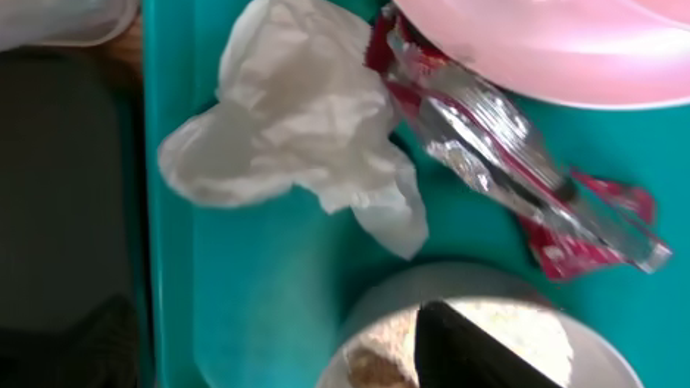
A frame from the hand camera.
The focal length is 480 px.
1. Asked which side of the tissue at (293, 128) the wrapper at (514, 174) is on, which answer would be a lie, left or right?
left
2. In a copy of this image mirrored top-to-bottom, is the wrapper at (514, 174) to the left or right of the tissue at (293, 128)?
right
